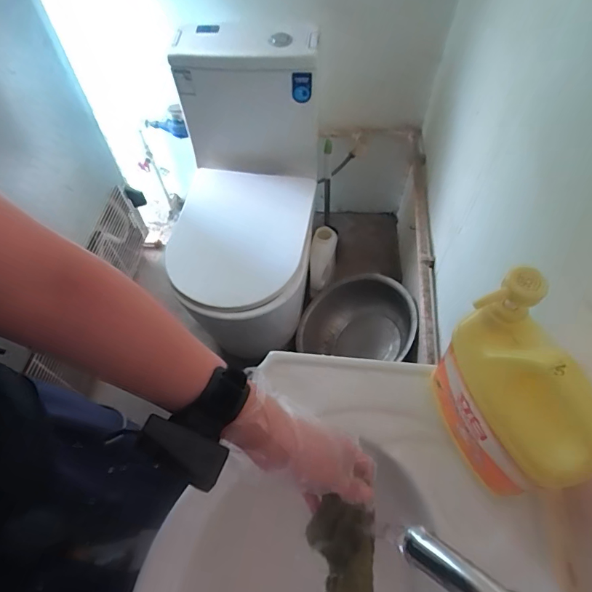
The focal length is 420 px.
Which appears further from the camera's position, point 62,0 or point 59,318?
point 62,0

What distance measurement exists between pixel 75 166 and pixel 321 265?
2.543 feet

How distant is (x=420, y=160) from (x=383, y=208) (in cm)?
44.7

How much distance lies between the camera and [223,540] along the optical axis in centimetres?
48.7

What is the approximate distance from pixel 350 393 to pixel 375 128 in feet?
3.54

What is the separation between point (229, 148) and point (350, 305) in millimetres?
657

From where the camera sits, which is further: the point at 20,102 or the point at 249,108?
the point at 249,108

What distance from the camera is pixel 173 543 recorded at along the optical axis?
0.46 m

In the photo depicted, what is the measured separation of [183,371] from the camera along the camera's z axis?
0.33m

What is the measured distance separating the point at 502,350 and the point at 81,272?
1.057ft

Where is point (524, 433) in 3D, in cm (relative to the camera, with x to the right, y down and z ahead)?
(17.5, 10.5, 31.8)

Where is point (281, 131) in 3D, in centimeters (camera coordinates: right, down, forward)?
(-4.4, -50.9, 128.3)

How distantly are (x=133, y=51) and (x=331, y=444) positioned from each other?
132.6cm

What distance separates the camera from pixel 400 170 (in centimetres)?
150.5

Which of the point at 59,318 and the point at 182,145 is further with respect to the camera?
the point at 182,145

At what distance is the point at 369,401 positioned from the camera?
0.52 meters

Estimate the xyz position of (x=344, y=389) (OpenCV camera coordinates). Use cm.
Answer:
(6.1, 11.8, 52.5)

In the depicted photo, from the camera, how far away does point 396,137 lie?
1381 millimetres

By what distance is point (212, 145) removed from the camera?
124.9 cm

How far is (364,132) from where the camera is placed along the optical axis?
1338 mm

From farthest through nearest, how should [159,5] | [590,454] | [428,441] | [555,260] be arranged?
[555,260] > [159,5] > [428,441] > [590,454]

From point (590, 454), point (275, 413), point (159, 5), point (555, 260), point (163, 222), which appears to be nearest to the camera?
point (590, 454)

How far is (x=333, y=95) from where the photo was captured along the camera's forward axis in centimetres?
120.7
